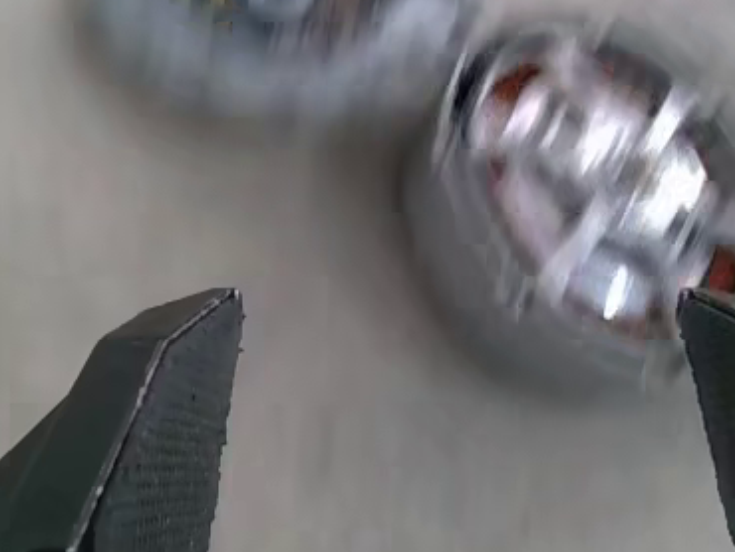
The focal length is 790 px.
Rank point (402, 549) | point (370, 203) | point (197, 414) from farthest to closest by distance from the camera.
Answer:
point (370, 203)
point (402, 549)
point (197, 414)

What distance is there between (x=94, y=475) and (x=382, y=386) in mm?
109

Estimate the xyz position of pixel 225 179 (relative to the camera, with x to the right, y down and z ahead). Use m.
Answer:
(-0.032, -0.021, 0.174)

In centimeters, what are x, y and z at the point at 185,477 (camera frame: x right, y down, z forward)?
(-1.9, 2.1, 8.1)

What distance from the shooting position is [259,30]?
178 mm

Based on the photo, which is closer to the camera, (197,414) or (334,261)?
(197,414)

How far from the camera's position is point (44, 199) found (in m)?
0.16

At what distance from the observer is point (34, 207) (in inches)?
6.15

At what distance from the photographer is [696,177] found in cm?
19.3

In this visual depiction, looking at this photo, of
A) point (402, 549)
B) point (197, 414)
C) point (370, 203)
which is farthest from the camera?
point (370, 203)

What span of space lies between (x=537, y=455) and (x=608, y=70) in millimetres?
99

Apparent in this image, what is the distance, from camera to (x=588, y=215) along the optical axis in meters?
0.18

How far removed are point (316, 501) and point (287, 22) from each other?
10.7 centimetres

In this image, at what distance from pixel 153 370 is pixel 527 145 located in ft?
0.41

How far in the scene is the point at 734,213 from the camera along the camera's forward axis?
7.51 inches

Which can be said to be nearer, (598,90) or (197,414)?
(197,414)

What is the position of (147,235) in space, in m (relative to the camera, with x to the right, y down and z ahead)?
(-0.045, -0.008, 0.162)

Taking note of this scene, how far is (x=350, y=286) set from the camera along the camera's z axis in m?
0.17

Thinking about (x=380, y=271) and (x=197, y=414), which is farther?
(x=380, y=271)

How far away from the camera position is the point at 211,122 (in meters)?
0.18

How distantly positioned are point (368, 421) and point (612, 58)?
114mm

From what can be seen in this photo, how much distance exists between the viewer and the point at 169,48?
16.7cm
